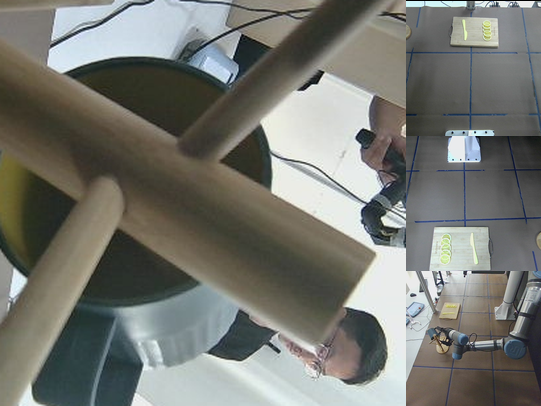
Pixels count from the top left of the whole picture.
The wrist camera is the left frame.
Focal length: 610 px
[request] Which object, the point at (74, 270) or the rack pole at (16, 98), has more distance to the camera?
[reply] That would be the rack pole at (16, 98).
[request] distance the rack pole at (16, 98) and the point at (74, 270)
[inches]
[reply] Just about 1.9 inches.
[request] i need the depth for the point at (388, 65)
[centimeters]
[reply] It's about 97.0 centimeters away.
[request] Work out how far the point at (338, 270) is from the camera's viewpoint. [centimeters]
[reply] I'd estimate 11.7 centimeters.
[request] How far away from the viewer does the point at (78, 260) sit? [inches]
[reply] It's 4.5 inches away.
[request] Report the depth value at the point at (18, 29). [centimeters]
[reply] Around 44.4 centimeters.
